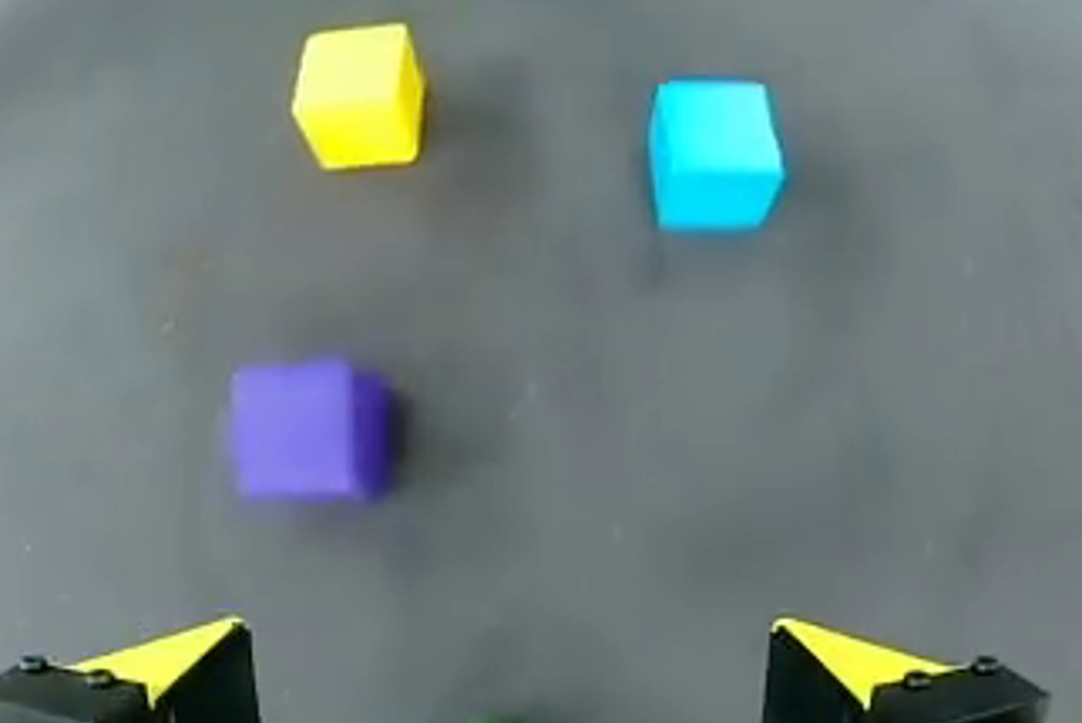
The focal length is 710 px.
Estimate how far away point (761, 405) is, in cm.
18.2
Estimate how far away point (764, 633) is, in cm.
16.6
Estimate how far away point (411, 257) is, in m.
0.20
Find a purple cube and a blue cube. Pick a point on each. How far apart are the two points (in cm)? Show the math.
Purple cube: pixel (307, 422), depth: about 15.6 cm
Blue cube: pixel (710, 129), depth: about 17.2 cm
Gap in the image plane: about 12.2 cm
Depth gap = 17.2 - 15.6 = 1.6 cm
Distance = sqrt(gap in the image plane^2 + depth gap^2) = sqrt(12.2^2 + 1.6^2) = 12.3 cm
